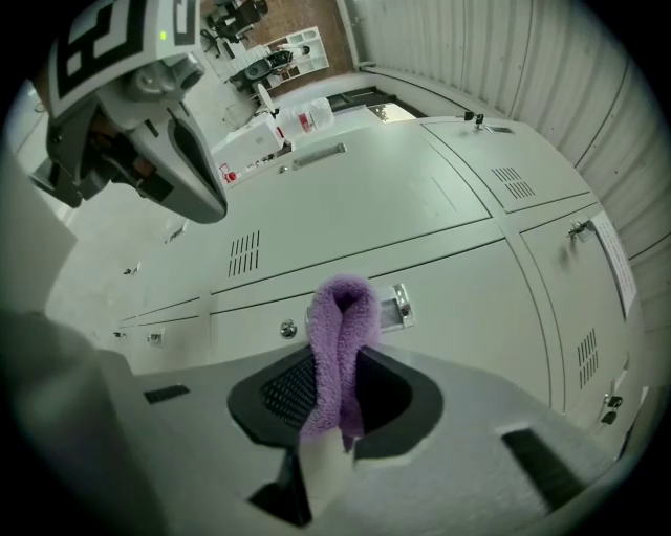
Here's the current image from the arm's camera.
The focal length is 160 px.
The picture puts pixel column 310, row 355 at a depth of 0.079 m.
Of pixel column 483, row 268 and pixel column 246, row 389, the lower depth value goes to pixel column 246, row 389.
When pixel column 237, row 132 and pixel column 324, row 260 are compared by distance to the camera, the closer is pixel column 324, row 260.
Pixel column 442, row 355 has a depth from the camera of 0.118 m.
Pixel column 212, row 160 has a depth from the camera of 0.117 m.
